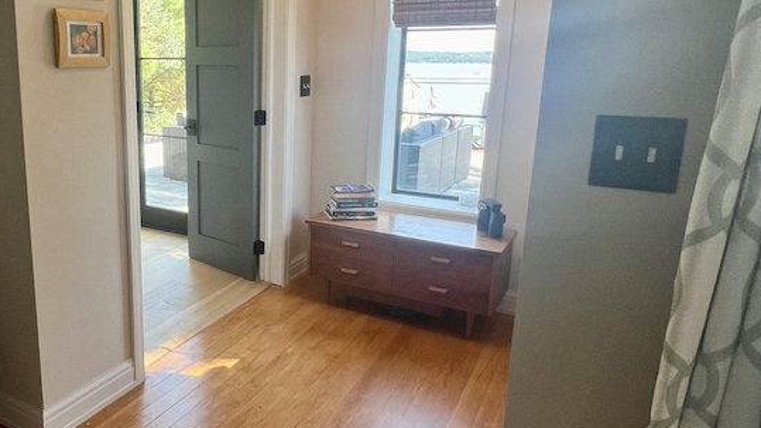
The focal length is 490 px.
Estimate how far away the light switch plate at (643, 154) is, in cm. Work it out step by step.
Edge pixels: (591, 153), (683, 153)
Real size ≈ 16.5 cm
Size in the image = 683 - 591 = 92 px
Depth = focal length × real size / size in the image = 490 × 16.5 / 92 = 87.9 cm
